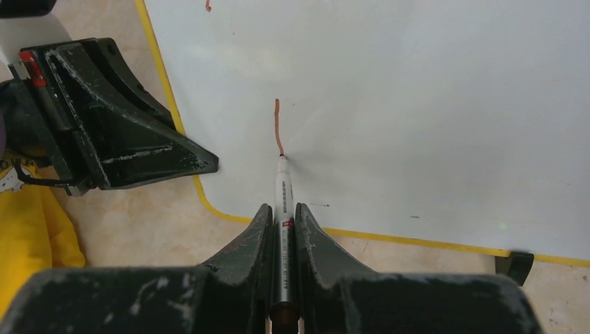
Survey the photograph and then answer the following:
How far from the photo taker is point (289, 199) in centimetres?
14.3

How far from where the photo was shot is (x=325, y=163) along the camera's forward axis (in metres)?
0.211

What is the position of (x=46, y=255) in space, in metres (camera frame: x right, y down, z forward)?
(-0.232, 0.080, 0.277)

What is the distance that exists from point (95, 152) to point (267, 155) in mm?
120

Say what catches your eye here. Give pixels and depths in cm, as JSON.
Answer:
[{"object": "white marker", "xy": [284, 209], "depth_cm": 13.2}, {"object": "short brown vertical stroke", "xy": [277, 126], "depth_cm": 20.3}, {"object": "board", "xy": [417, 104], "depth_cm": 17.2}]

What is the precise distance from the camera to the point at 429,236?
0.738 feet

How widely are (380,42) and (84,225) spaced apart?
349 millimetres

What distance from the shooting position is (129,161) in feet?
0.738

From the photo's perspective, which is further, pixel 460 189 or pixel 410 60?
pixel 460 189

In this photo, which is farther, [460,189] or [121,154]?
[121,154]

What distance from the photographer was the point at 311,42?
0.167 meters

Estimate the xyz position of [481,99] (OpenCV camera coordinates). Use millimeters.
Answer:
(102, -38, 162)

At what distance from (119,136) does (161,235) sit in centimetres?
12.8

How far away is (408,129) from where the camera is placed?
0.599 feet

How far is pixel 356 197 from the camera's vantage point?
0.221m

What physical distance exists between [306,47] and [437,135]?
0.306 ft

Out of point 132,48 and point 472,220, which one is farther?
point 132,48

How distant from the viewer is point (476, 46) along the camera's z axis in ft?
0.487
